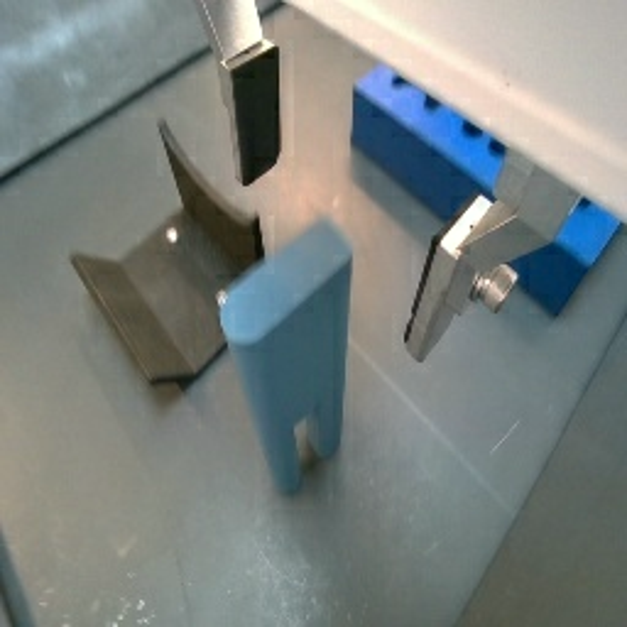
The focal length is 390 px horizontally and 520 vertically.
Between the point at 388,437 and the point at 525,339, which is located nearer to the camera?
the point at 388,437

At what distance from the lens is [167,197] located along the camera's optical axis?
379 mm

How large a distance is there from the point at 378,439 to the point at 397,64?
8.53 inches

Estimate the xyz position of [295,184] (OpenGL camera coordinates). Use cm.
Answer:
(-1.1, 9.7, -37.8)

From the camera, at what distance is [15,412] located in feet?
0.942

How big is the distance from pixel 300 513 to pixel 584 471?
17.4 cm

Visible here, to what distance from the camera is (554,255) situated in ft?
0.910

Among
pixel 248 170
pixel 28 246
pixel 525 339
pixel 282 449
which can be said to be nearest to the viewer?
pixel 248 170

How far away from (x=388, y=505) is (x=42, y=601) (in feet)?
0.717

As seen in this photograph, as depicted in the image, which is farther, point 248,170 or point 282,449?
point 282,449

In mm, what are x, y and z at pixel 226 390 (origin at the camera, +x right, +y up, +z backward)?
(-60, -42, -288)

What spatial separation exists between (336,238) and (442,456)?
16.8 centimetres

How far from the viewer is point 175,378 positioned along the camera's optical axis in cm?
27.2

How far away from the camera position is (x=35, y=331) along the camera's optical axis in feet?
1.042

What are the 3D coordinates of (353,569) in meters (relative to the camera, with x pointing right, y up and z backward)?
(0.029, -0.116, -0.233)

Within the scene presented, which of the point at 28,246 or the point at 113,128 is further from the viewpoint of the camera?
the point at 113,128

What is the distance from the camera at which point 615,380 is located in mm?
257

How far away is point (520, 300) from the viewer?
310mm

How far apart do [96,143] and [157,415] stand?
272 millimetres

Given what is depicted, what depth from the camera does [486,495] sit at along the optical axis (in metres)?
0.248

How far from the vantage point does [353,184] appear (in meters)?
0.375

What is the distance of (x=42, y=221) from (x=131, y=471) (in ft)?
0.757

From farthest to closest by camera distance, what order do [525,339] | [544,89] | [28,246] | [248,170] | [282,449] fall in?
1. [28,246]
2. [525,339]
3. [282,449]
4. [248,170]
5. [544,89]
